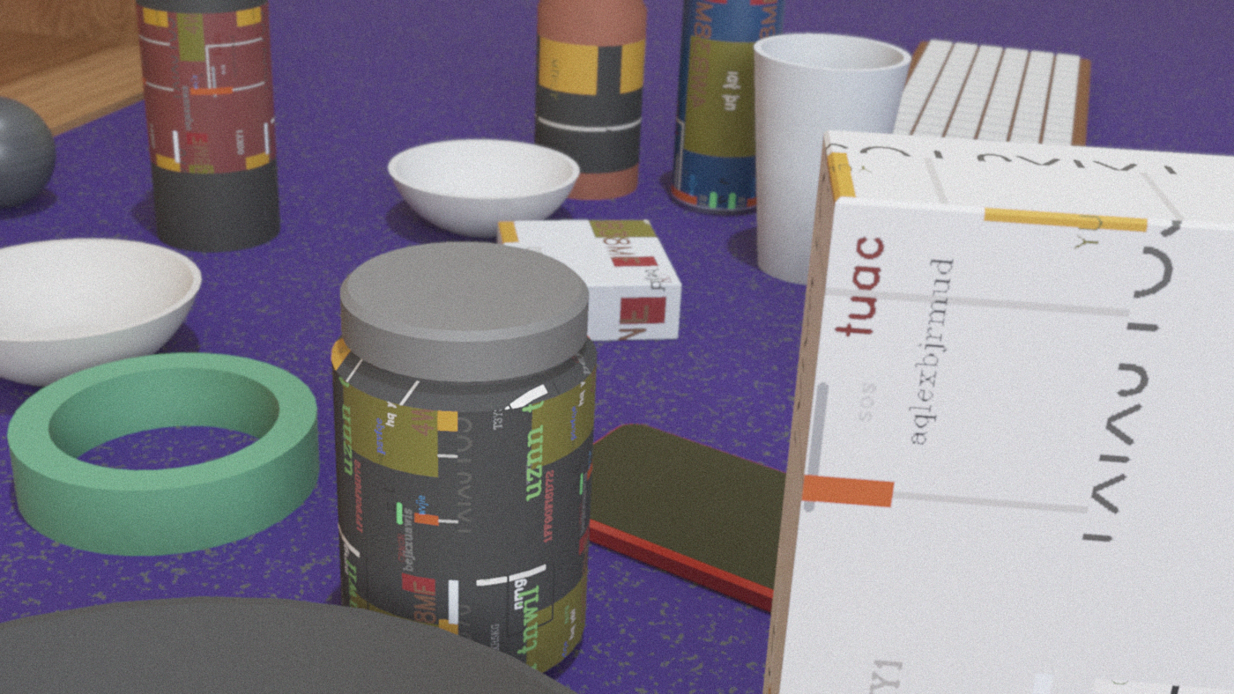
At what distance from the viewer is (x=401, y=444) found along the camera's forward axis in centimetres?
36.9

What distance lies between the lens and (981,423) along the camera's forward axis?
246mm

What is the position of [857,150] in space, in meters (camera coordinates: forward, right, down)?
(0.256, 0.042, -0.035)

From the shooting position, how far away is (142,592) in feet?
1.455

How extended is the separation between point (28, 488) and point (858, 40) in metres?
0.432

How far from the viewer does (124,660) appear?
1.178ft

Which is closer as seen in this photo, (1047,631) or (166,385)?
(1047,631)

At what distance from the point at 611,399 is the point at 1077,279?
353mm

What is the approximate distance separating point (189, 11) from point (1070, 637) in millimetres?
518

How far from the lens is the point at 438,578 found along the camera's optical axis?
0.383 m

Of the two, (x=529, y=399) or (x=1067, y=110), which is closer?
(x=529, y=399)

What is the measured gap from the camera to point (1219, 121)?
1008mm

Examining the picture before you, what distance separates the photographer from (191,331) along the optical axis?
61.7cm

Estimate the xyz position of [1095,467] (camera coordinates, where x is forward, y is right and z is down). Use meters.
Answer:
(0.247, 0.082, 0.021)

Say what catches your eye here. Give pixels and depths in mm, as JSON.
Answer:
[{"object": "bowl", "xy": [87, 303], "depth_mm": 614}]

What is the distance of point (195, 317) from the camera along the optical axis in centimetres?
63.0

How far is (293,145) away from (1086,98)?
534 mm

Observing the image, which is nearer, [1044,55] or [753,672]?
[753,672]
